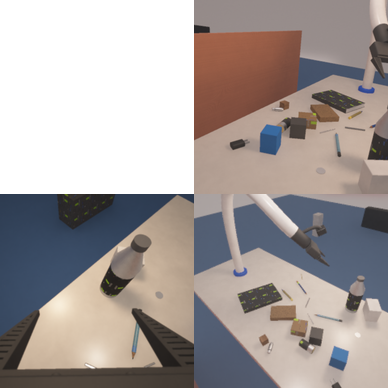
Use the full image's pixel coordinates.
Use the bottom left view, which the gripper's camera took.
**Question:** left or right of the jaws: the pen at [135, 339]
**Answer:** right

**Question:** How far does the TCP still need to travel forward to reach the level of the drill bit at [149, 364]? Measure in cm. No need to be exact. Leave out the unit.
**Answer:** 9

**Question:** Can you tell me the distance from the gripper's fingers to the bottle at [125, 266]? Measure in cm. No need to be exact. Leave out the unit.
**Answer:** 16

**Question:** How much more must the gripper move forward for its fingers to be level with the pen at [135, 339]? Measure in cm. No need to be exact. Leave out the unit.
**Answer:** 13

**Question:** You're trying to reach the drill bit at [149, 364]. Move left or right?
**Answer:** right

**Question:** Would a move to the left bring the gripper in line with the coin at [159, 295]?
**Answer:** no

